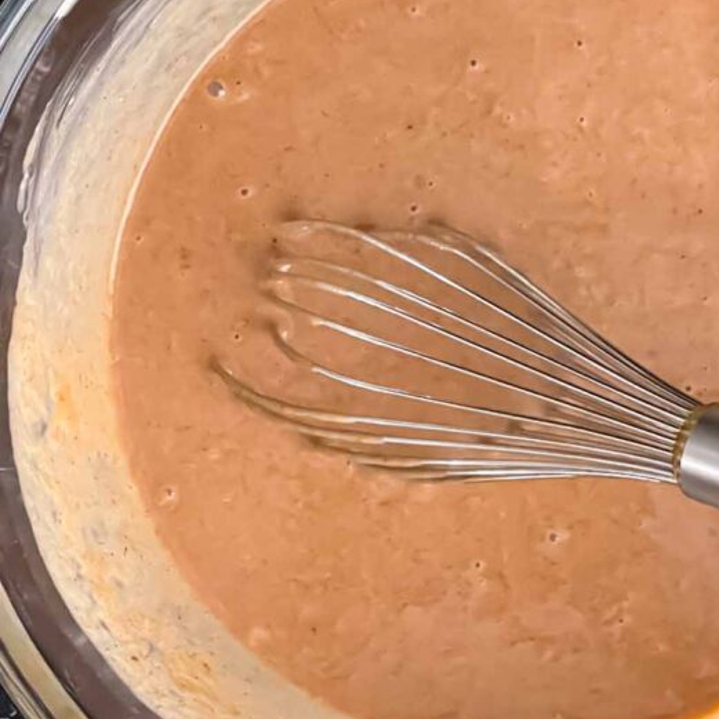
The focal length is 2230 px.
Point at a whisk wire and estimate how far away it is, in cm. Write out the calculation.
Location: (491, 352)
Opposite edges: (272, 301), (674, 442)
Span in the image = sqrt((674 - 272)^2 + (442 - 301)^2) = 426 px
True span: about 10.8 cm
Distance = focal length * true span / span in the image = 2230 * 10.8 / 426 = 56.5 cm
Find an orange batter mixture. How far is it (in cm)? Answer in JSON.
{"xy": [605, 215], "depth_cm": 56.3}
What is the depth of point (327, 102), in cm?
56.5
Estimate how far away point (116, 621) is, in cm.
57.7
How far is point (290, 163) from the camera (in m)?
0.565
